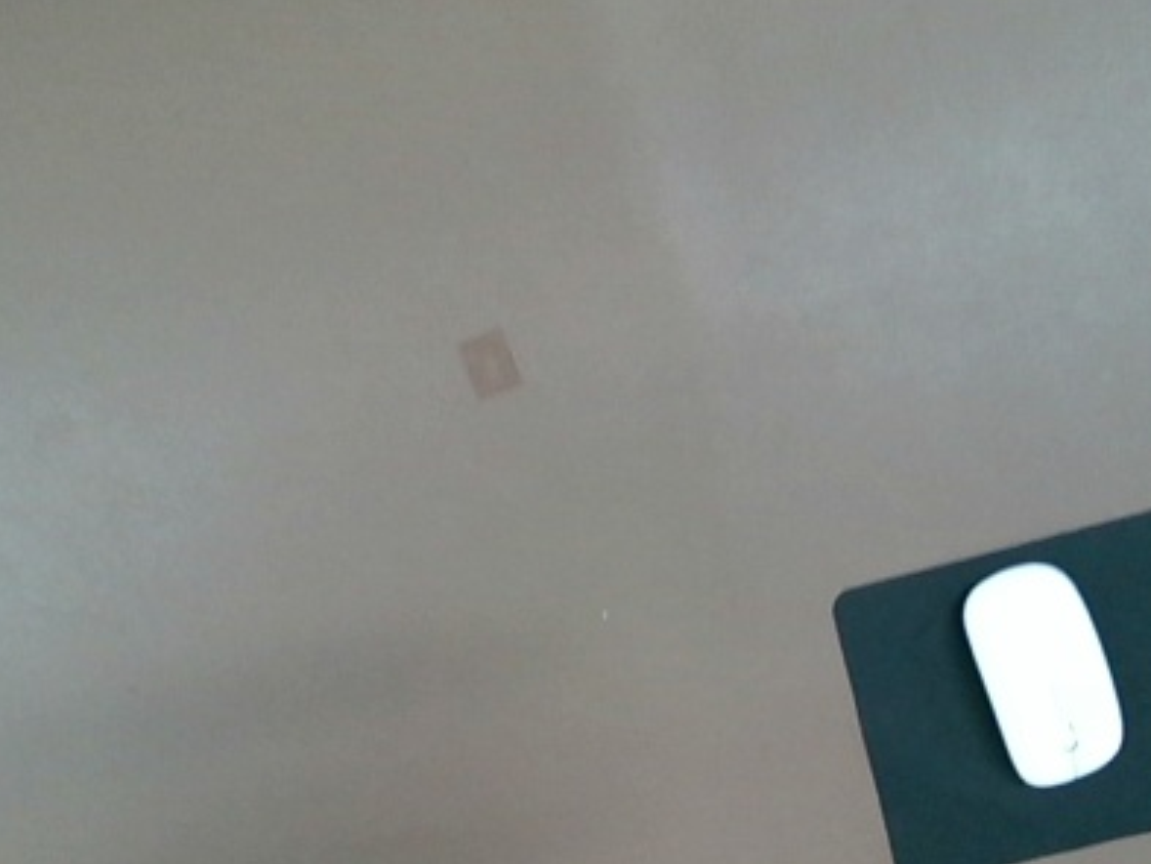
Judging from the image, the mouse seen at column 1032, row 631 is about 0.11 m long.
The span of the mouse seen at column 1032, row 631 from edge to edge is 0.06 m.
